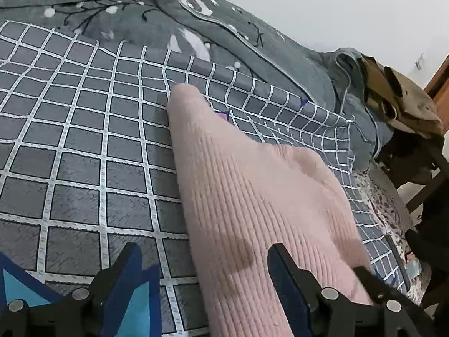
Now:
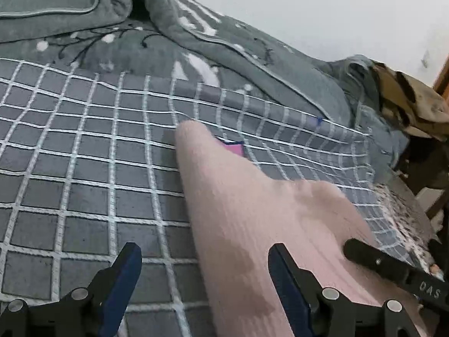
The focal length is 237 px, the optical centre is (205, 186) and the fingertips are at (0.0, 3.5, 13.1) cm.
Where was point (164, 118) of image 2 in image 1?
[157, 84]
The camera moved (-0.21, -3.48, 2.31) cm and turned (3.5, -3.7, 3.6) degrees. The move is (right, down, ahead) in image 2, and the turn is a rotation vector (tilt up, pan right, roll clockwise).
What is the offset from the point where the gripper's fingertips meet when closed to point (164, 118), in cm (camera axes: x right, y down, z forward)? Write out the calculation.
Match in image 1: (157, 84)
Lens distortion: too large to triangulate
Depth ≈ 32.6 cm
Right of the camera ≈ -5.9 cm
Down from the camera ≈ -9.7 cm
From the fingertips = (right, down, depth) − fingertips = (-5.9, -9.7, 32.6) − (0.0, 3.5, 13.1) = (-5.9, -13.2, 19.5) cm
Would closing now pinch that exact spot? no
